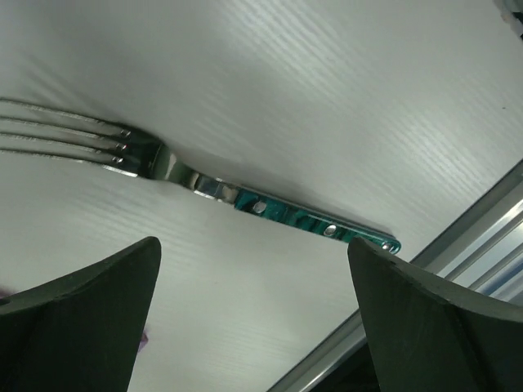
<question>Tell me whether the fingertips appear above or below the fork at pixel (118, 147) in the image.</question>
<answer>The fingertips appear below the fork at pixel (118, 147) in the image.</answer>
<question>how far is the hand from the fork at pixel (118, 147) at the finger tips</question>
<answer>0.075 meters from the fingertips.</answer>
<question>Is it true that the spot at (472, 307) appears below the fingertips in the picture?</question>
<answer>Yes.</answer>
